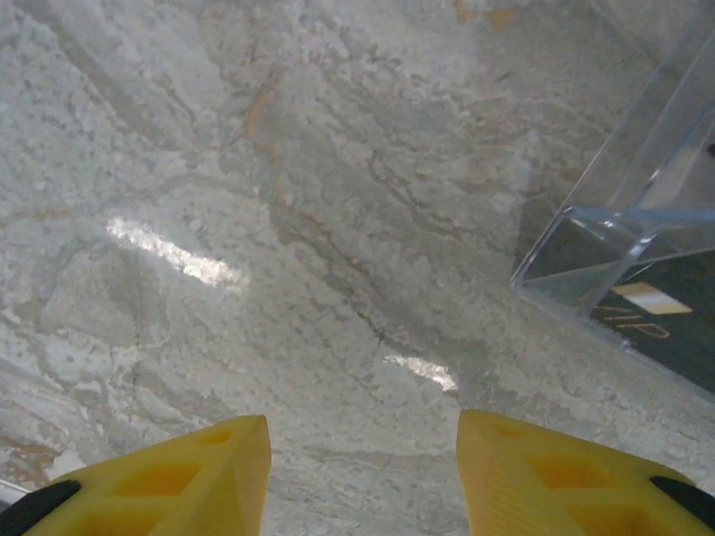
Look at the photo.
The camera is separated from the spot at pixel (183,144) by 10.0 cm.
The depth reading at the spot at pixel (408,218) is 10.2 cm.
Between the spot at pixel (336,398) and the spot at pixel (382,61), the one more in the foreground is the spot at pixel (382,61).
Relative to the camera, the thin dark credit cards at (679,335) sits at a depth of 10.7 cm.
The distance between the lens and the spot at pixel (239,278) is 10.9 cm.
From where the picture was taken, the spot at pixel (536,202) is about 10.0 cm away.
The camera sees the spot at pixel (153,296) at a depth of 11.1 cm.
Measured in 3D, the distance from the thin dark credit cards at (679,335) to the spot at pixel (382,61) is 9.8 cm.
